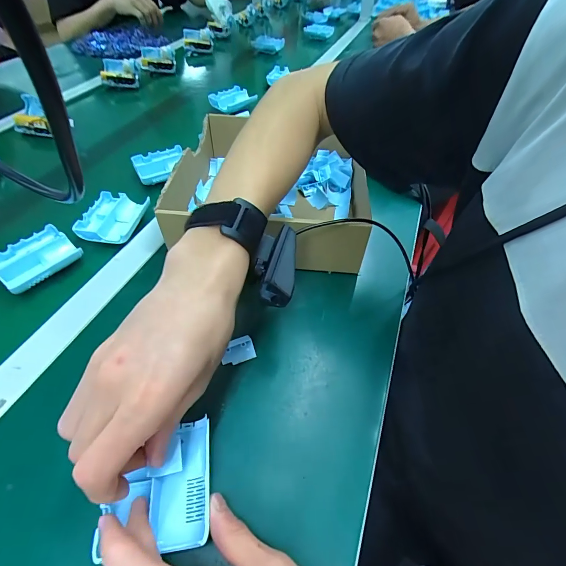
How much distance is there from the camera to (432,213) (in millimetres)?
477

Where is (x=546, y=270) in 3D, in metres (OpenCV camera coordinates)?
(0.142, -0.007, 0.177)

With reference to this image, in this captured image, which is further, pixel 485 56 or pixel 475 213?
pixel 475 213

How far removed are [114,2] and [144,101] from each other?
14.52 inches

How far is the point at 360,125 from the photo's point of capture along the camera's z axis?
10.42 inches

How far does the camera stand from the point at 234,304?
225 millimetres

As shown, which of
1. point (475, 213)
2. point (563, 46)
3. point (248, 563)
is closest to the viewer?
point (563, 46)

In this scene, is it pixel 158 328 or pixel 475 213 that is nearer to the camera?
pixel 158 328

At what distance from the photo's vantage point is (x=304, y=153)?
307 millimetres

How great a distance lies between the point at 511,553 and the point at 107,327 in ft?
1.25

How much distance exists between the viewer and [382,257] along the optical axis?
0.36m

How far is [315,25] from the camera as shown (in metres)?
1.02

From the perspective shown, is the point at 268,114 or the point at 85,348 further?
the point at 85,348

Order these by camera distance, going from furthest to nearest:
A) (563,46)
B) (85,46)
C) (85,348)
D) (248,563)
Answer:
(85,46) > (85,348) > (248,563) > (563,46)

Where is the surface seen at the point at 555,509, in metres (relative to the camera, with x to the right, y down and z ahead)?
(0.156, 0.129, 0.187)

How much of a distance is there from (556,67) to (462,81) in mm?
49

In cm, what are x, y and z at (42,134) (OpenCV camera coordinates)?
(-42.2, -26.1, 57.7)

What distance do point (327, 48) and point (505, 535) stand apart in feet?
3.73

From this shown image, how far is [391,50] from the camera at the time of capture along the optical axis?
0.24 meters

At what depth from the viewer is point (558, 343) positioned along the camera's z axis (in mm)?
171

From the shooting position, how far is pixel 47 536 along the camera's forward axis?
0.748 ft

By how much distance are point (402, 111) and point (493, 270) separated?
0.426ft

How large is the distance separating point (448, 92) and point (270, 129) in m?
0.14
